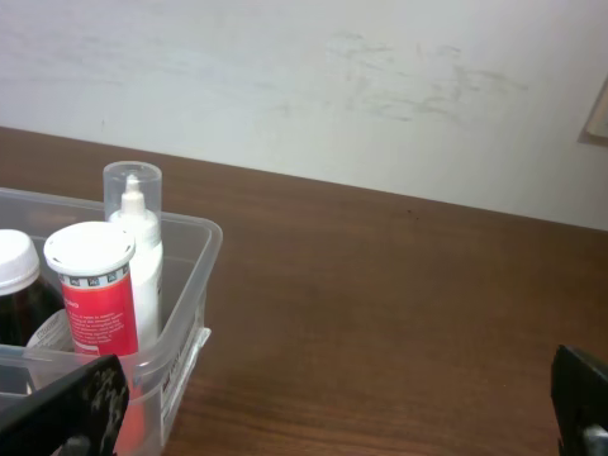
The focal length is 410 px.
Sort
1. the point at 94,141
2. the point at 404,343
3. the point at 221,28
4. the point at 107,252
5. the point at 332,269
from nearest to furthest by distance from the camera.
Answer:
the point at 107,252
the point at 404,343
the point at 332,269
the point at 221,28
the point at 94,141

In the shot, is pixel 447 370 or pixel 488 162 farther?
pixel 488 162

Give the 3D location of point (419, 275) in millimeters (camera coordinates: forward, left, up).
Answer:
(443, -127, -52)

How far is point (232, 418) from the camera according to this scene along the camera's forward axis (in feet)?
0.879

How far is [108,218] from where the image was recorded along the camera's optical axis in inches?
9.12

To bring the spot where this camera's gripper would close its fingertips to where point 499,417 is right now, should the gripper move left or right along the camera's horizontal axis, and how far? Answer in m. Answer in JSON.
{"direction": "right", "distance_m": 0.140}

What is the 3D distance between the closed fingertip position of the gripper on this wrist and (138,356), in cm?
11.3

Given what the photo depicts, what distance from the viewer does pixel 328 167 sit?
0.624m

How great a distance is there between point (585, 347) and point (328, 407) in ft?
0.872

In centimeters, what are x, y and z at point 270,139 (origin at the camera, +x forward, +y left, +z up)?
(61.1, 4.9, 13.0)

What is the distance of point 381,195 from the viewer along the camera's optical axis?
2.014ft

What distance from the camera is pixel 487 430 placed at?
11.18 inches

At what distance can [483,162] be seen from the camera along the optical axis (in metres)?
0.597

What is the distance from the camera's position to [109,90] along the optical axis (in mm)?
597

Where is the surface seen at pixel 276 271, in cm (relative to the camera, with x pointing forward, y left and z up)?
(41.5, 2.7, -4.4)

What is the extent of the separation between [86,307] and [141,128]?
1.655 ft

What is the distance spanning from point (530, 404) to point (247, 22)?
53.0 centimetres

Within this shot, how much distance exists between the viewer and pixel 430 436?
0.274 metres

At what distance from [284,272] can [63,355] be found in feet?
0.824

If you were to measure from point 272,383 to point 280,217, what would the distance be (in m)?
0.252

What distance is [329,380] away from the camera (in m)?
0.305

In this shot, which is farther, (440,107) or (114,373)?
(440,107)

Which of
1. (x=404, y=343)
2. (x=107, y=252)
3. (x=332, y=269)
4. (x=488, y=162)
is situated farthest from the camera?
(x=488, y=162)

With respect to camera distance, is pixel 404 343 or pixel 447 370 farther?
pixel 404 343

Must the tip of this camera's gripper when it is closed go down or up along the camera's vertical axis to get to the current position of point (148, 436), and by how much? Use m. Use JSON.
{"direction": "down", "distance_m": 0.073}

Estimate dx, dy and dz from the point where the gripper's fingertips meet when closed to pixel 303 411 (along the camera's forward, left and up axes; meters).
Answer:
(0.185, 0.004, -0.090)

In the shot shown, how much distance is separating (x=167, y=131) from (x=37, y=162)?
0.565 feet
